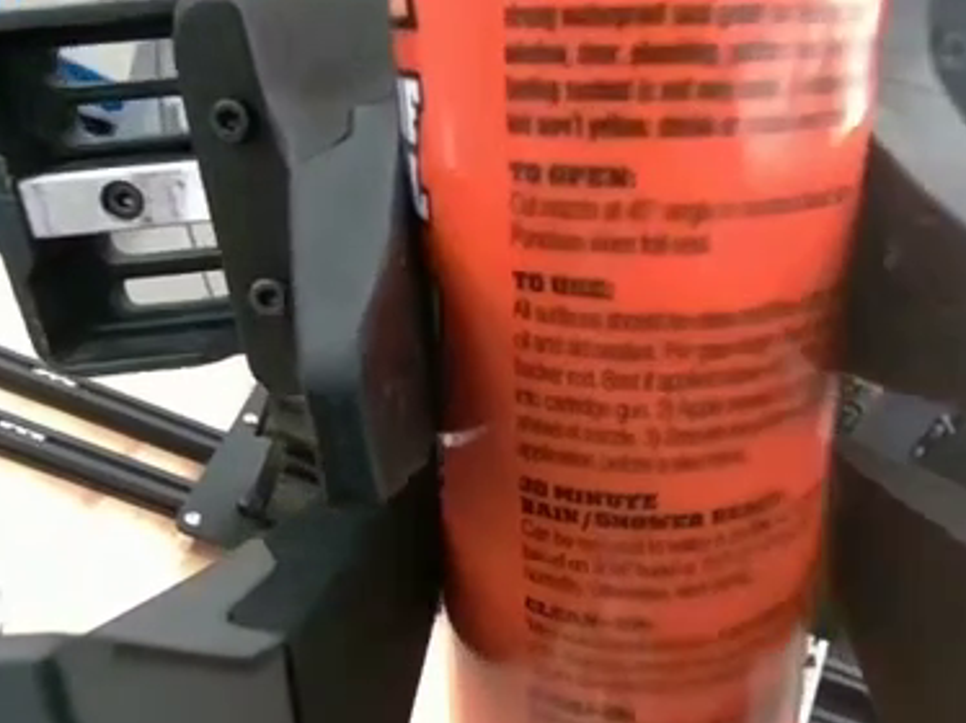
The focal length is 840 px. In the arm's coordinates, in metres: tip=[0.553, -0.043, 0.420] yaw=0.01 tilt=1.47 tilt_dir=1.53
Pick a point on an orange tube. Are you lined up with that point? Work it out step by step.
Orange tube: pixel (641, 24)
Where the gripper would land, going straight down: (636, 476)
Gap right in the picture ~ -0.029 m
Gap up in the picture ~ -0.023 m, ignoring height (the point only appears above the landing spot because of the viewpoint)
Picture right, in the arm's axes = (cos(yaw), sin(yaw)) = (cos(0.01), sin(0.01)) = (1.000, 0.010)
Picture up, in the arm's axes = (-sin(yaw), cos(yaw)) = (-0.010, 1.000)
Move = gap right * picture right + gap up * picture up = -0.029 * (1.000, 0.010) + (-0.023) * (-0.010, 1.000) = (-0.029, -0.023) m
New position = tip + move = (0.553, -0.043) + (-0.029, -0.023) = (0.524, -0.066) m
Distance to move = sqrt((-0.029)**2 + (-0.023)**2) = 0.037 m
Lined up (within 0.02 m)? 0.037 >= 0.02, so no
